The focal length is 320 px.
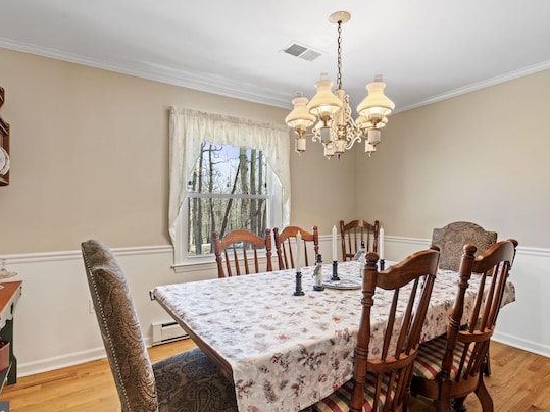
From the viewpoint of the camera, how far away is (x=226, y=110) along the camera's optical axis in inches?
126

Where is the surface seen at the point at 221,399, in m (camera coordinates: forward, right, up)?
(1.25, -0.21, -0.76)

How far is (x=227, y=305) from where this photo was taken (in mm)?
1540

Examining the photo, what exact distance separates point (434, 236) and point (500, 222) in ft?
2.09

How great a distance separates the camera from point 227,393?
1282 mm

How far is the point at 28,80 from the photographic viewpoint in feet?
7.54

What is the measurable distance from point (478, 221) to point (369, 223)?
1.17 metres

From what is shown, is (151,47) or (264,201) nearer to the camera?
(151,47)

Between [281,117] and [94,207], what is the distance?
6.93 feet

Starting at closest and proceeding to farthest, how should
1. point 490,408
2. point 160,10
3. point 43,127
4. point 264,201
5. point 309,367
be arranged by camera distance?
point 309,367, point 490,408, point 160,10, point 43,127, point 264,201

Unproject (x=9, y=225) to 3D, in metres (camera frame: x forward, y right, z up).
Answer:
(2.23, -1.90, -0.14)

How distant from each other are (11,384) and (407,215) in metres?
3.85

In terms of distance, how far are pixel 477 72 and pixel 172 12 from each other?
2580mm

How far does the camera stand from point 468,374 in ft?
4.94

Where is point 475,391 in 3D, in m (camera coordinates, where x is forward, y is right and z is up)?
(1.58, 0.97, -0.90)

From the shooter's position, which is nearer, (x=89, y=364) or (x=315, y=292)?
(x=315, y=292)

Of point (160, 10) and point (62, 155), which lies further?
point (62, 155)

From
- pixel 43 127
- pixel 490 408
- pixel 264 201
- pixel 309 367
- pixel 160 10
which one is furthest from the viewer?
pixel 264 201

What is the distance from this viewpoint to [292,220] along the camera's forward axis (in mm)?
3623

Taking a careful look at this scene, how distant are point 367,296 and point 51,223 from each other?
2.39m

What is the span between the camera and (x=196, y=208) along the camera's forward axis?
308 cm

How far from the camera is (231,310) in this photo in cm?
147

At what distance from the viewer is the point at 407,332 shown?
121cm
